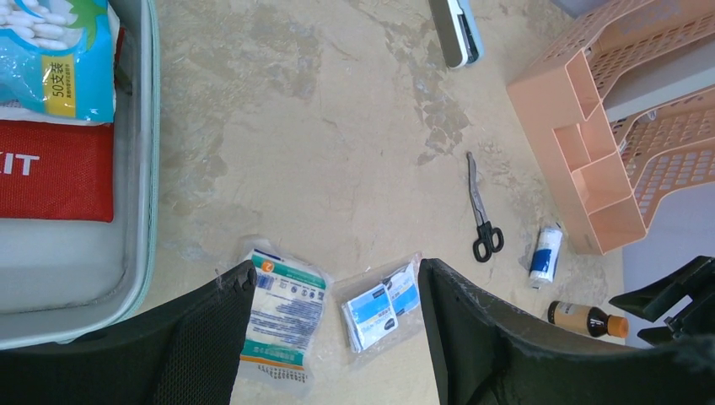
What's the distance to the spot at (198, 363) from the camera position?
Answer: Approx. 9.5 centimetres.
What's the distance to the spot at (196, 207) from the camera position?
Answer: Approx. 29.1 centimetres.
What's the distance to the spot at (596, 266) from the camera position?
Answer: Approx. 67.3 centimetres.
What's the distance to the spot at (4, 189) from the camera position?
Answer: Approx. 20.8 centimetres.
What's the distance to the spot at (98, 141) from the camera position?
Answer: Approx. 23.4 centimetres.
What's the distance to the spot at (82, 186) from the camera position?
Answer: Approx. 22.9 centimetres.
